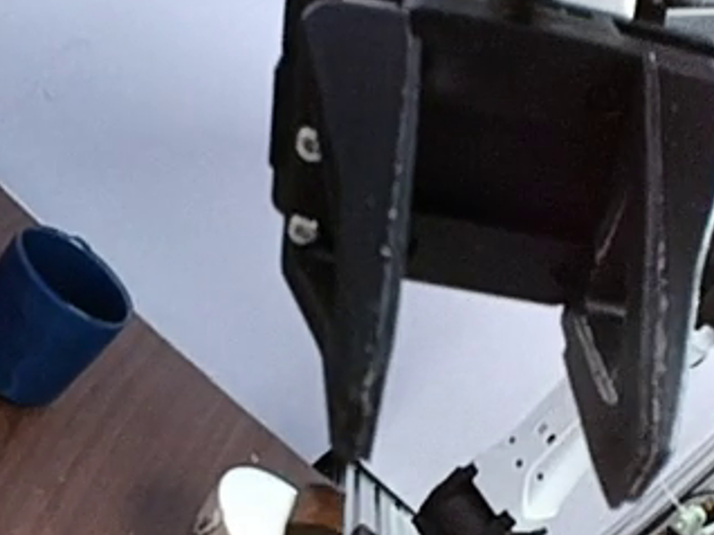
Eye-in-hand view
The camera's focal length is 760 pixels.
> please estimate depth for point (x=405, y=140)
12.4 centimetres
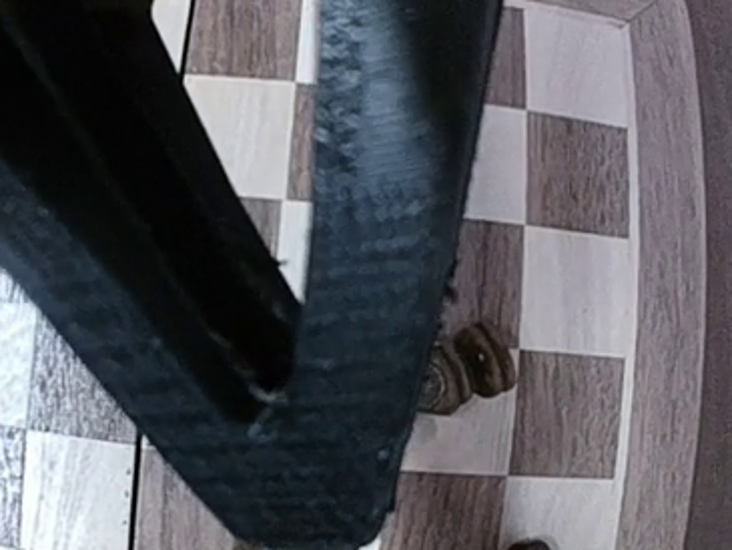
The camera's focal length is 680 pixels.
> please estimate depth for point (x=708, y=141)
20.5 centimetres
